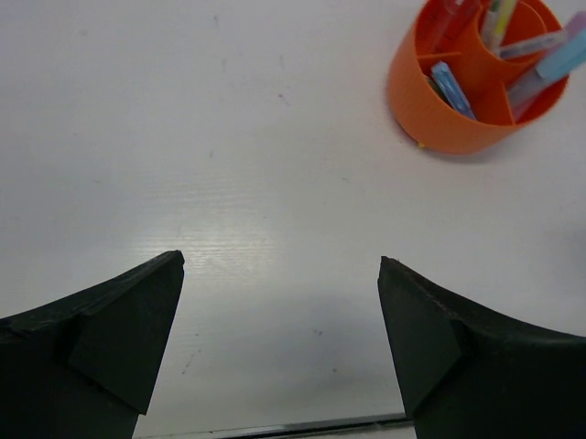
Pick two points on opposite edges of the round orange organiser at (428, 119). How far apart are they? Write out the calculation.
Actual span: about 12.8 cm
Edges: (407, 34), (516, 130)
Apparent span = sqrt((516 - 407)^2 + (130 - 34)^2) = 145 px
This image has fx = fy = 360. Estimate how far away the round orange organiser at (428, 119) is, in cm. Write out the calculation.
Distance = focal length * actual span / apparent span = 360 * 12.8 / 145 = 31.8 cm
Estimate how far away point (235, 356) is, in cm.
34.5
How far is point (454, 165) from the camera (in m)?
0.398
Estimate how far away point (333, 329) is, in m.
0.357
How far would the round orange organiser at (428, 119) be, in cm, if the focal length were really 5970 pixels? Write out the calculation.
Distance = focal length * actual span / apparent span = 5970 * 12.8 / 145 = 527.0 cm
